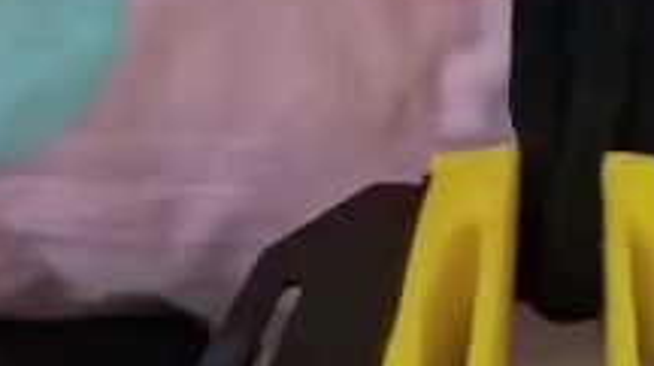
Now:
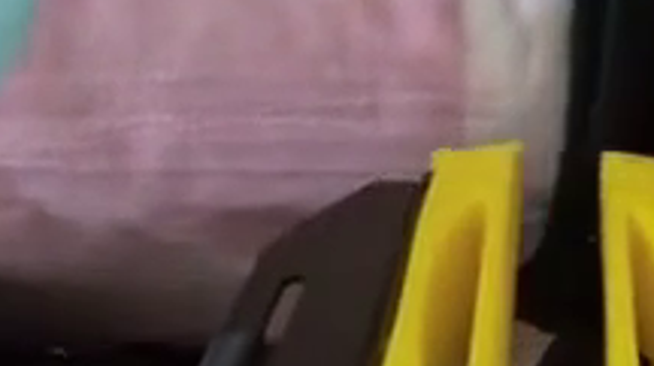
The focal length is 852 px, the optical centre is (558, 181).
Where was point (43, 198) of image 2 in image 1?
[63, 263]
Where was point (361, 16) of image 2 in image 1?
[420, 98]
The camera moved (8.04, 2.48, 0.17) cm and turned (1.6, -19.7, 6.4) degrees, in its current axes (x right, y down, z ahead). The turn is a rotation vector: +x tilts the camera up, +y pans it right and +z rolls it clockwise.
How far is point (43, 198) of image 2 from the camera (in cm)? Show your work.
Match in image 1: (63, 263)
Lens distortion: too large to triangulate
Estimated depth ≈ 17.6 cm
